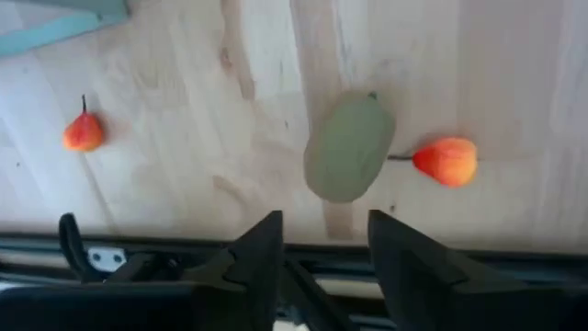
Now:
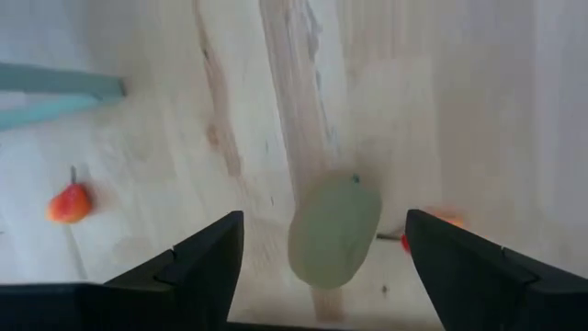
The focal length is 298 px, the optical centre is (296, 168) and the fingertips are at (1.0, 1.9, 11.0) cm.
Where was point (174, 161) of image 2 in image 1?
[186, 87]
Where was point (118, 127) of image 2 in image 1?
[125, 51]
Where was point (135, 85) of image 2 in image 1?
[140, 2]
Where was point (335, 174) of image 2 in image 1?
[351, 95]
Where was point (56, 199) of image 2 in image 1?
[70, 128]
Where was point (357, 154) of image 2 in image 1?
[374, 74]
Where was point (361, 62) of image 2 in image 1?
out of view
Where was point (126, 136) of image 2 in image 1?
[134, 61]
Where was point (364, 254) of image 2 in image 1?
[378, 170]
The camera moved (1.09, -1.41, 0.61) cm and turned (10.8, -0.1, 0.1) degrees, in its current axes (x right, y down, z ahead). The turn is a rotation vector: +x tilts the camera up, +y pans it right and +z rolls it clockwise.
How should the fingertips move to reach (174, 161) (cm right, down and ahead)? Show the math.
Same point in image 1: (186, 87)
Lens distortion: small
Without the rotation = (186, 87) rotated by (-10.8, 0.1, -0.1) degrees = (190, 145)
Shift in x = 190 − 174 = 16 px
Pixels from centre = 190 − 296 = -106 px
Depth = (focal length × move right − pixels from centre × move ahead) ÷ shift = (298 × 1.09 − (-106) × 0.61) ÷ 16 = (324.82 − (-64.66)) ÷ 16 = 389.48 ÷ 16 = 24.3 cm
Right of the camera = (x − centre x) × depth ÷ focal length = (174 − 296) × 24.3 ÷ 298 = -9.9 cm
Down from the camera = (y − centre y) × depth ÷ focal length = (161 − 168) × 24.3 ÷ 298 = -0.6 cm
Offset = (right, down, depth) − fingertips = (-9.9, -0.6, 24.3) − (1.0, 1.9, 11.0) = (-10.9, -2.5, 13.3) cm
Between the fingers? no
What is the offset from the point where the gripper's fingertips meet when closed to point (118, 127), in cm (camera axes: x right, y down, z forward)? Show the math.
Same point in image 1: (125, 51)
Lens distortion: small
Without the rotation = (125, 51) rotated by (-10.8, 0.1, -0.1) degrees = (135, 112)
Shift in x = 135 − 118 = 17 px
Pixels from centre = 135 − 296 = -161 px
Depth = (focal length × move right − pixels from centre × move ahead) ÷ shift = (298 × 1.09 − (-161) × 0.61) ÷ 17 = (324.82 − (-98.21)) ÷ 17 = 423.03 ÷ 17 = 24.9 cm
Right of the camera ≈ -15.1 cm
Down from the camera ≈ -3.5 cm
Offset = (right, down, depth) − fingertips = (-15.1, -3.5, 24.9) − (1.0, 1.9, 11.0) = (-16.1, -5.4, 13.9) cm
Between the fingers? no
